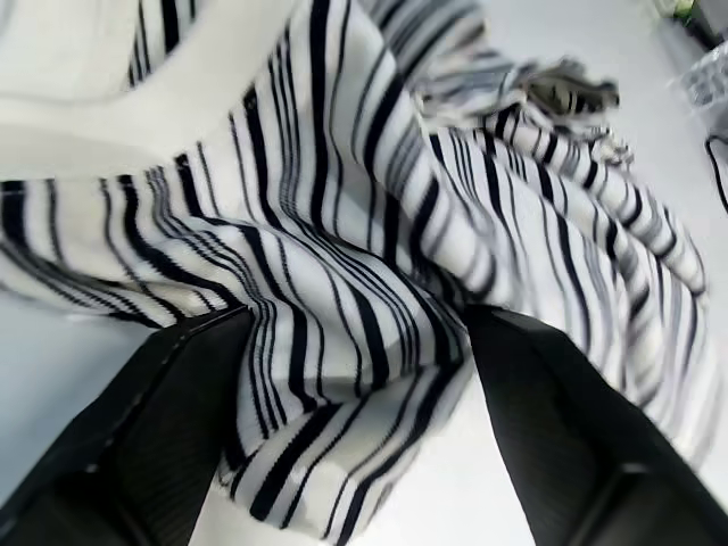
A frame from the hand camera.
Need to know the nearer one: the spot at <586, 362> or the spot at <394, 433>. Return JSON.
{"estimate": "spot at <586, 362>"}
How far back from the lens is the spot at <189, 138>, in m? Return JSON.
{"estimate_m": 0.097}
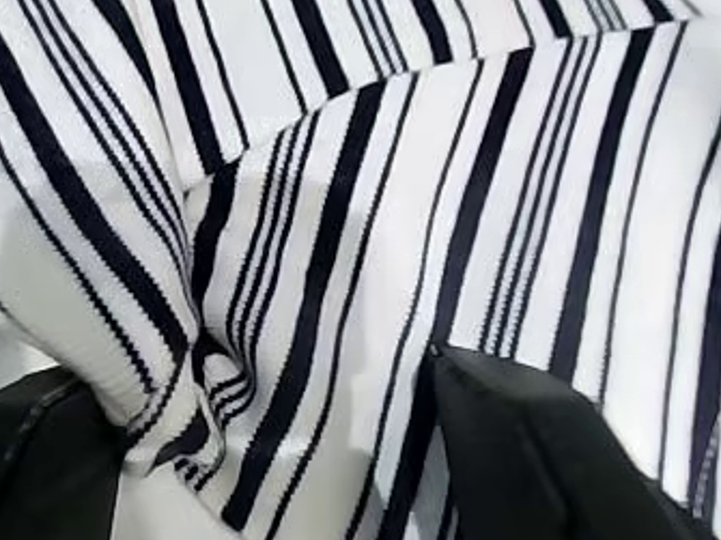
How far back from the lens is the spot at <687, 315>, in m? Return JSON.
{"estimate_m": 0.105}
